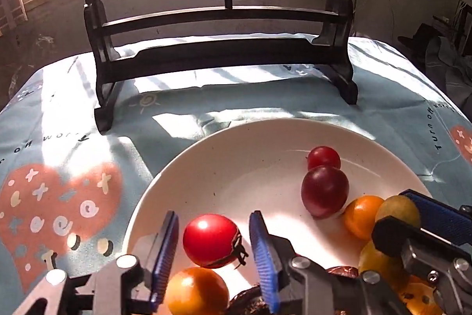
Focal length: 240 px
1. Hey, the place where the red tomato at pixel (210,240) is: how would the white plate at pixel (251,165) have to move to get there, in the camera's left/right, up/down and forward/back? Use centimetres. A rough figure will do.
left: 4 cm, down: 3 cm, back: 11 cm
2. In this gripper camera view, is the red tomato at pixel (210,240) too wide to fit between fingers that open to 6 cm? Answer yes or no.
no
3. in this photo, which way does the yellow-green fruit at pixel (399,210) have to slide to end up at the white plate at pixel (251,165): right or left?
left
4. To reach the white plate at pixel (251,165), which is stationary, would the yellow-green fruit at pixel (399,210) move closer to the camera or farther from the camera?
farther
